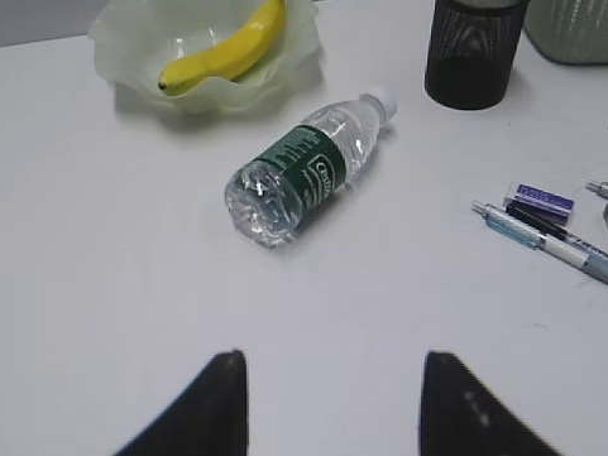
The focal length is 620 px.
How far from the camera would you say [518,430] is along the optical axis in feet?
0.289

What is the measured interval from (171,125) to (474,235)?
287 mm

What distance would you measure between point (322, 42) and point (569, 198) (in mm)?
306

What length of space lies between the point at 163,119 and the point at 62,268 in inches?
7.08

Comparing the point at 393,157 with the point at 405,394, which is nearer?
the point at 405,394

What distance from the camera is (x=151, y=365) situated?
404 mm

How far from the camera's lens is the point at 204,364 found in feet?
1.326

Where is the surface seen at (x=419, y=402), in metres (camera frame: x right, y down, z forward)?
(0.071, 0.107, 0.382)

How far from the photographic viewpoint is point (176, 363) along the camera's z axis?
0.405 metres

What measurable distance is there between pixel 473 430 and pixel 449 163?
18.03 inches

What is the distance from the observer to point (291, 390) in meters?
0.389

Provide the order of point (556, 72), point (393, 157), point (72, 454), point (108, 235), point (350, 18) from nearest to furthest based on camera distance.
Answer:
point (72, 454)
point (108, 235)
point (393, 157)
point (556, 72)
point (350, 18)

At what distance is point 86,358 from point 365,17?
1.560 feet

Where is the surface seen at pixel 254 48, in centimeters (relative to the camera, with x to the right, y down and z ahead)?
(-4.7, -17.0, 59.2)

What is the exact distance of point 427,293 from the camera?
1.431ft

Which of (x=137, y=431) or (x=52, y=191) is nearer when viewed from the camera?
(x=137, y=431)

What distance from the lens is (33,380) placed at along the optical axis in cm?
40.0

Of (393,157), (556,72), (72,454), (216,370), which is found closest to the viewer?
(216,370)

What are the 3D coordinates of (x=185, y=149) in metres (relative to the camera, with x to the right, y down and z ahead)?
(-0.104, -0.069, 0.547)

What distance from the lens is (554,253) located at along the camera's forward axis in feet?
1.495

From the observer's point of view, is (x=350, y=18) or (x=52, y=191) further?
(x=350, y=18)

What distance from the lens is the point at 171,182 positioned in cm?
51.9

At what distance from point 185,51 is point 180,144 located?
14.5 centimetres
